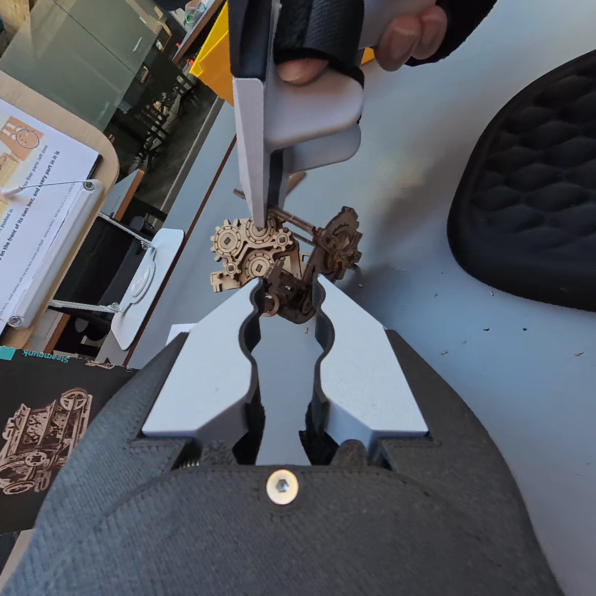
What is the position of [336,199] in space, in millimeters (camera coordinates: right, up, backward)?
(33, 86, -236)

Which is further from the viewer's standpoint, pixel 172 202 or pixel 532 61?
pixel 172 202

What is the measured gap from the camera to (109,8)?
11.001 feet

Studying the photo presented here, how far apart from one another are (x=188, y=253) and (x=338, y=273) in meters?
0.320

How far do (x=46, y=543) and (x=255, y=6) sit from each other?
6.88 inches

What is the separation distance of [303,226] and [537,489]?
0.146 meters

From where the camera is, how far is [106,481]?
0.053 m

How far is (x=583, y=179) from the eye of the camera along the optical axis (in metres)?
0.115

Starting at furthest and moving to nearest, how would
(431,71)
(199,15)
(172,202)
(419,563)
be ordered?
1. (172,202)
2. (199,15)
3. (431,71)
4. (419,563)

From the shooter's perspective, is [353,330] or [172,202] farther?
[172,202]

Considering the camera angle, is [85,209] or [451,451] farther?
[85,209]

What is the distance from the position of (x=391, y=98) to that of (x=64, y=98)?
4804mm

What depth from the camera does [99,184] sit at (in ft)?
1.140

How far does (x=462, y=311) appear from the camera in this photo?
0.140 meters

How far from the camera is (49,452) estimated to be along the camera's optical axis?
0.968 ft

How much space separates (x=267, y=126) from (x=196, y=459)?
0.136 meters

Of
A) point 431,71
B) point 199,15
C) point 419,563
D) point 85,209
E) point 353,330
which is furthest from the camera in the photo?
point 199,15

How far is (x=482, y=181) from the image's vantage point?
5.58 inches

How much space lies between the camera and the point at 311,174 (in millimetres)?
276

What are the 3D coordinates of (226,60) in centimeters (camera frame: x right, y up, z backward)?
(-9.1, 30.1, -33.9)

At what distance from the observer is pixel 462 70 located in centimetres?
20.0

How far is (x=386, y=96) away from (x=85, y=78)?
4902 millimetres

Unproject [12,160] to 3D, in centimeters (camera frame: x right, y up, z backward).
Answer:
(-34.8, 16.7, -31.6)
